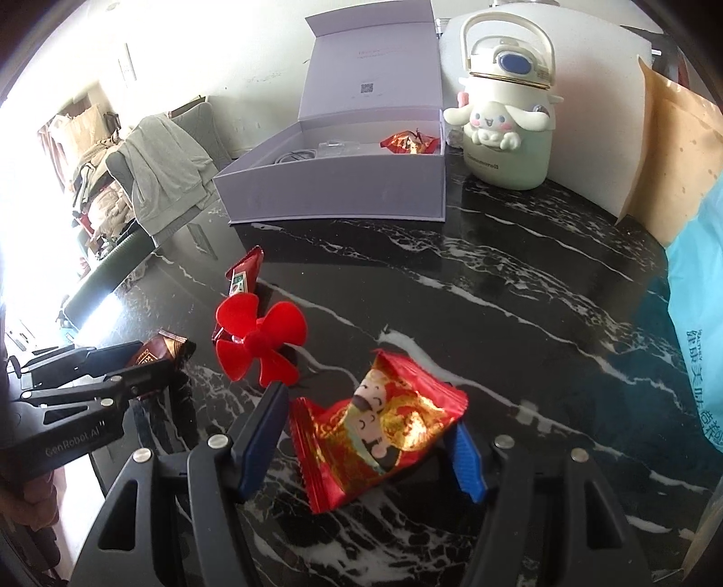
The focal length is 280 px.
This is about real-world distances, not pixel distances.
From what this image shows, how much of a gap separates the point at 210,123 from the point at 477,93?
1.00 metres

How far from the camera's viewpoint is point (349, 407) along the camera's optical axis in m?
0.10

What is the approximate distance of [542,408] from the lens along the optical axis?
0.363 ft

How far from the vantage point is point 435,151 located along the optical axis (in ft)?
0.90

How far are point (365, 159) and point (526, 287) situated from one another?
0.15 metres

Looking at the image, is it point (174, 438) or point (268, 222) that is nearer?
point (174, 438)

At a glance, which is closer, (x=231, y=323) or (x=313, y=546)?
(x=313, y=546)

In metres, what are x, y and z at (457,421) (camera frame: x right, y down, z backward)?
(0.034, 0.038, -0.087)

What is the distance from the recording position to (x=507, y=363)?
131 mm

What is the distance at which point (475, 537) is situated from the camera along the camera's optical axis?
0.08 metres

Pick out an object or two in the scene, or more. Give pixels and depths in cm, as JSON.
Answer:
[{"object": "red candy packet", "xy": [380, 429], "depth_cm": 9.5}]

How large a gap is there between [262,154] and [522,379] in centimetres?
36.3

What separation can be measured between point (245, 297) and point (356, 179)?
0.443 ft

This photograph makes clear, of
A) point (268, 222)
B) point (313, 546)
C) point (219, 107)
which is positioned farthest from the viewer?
point (219, 107)

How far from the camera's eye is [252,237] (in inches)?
9.74

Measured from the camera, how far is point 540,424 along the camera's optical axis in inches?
4.18

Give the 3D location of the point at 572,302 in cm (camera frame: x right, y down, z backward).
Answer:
(14.2, -0.6, -14.5)

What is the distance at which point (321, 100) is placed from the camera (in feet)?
1.13
